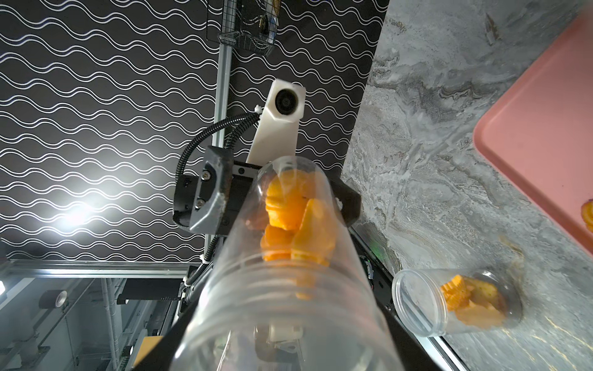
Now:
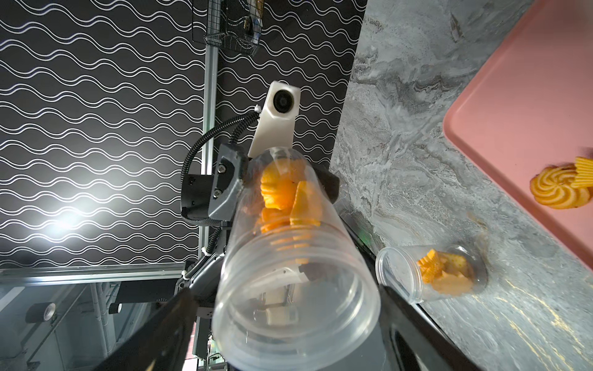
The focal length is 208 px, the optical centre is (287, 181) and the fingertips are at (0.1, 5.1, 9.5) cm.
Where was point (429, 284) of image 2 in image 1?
[452, 312]
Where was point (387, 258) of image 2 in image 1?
[405, 279]
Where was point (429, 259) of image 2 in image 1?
[454, 285]
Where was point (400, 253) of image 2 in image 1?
[421, 277]
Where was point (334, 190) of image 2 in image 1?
[354, 211]
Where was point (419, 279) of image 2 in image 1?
[444, 309]
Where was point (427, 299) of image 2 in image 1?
[451, 331]
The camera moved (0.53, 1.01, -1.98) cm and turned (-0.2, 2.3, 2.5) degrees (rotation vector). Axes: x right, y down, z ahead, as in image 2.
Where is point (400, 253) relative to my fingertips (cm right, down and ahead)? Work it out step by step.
In image 1: (421, 277)
Lens distortion: small
With the camera's turn undone = (421, 277) rotated by (0.2, -2.3, -2.5) degrees = (413, 268)
Disparity in y = 268 - 253 = 15 px
Pixels from centre = 268 - 181 = 87 px
Depth = (focal length * move down - pixels from centre * move ahead) / disparity = (208 * 1.01 - 87 * (-1.98)) / 15 = (210.08 - (-172.26)) / 15 = 382.34 / 15 = 25.5 cm
Right of the camera: about 13.9 cm
Down from the camera: about 8.3 cm
From the fingertips = (right, down, depth) - fingertips = (13.9, 8.3, 25.5) - (0.1, 5.1, 9.5) = (13.8, 3.2, 16.0) cm
Between the fingers? no
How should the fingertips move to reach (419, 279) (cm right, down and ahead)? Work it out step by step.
In image 1: (444, 309)
Lens distortion: small
With the camera's turn undone = (444, 309) rotated by (0.2, -2.3, -2.5) degrees = (436, 298)
Disparity in y = 298 - 279 = 19 px
Pixels from centre = 298 - 181 = 117 px
Depth = (focal length * move down - pixels from centre * move ahead) / disparity = (208 * 1.01 - 117 * (-1.98)) / 19 = (210.08 - (-231.66)) / 19 = 441.74 / 19 = 23.2 cm
Right of the camera: about 14.7 cm
Down from the camera: about 10.2 cm
From the fingertips = (right, down, depth) - fingertips = (14.7, 10.2, 23.2) - (0.1, 5.1, 9.5) = (14.6, 5.1, 13.7) cm
Between the fingers? no
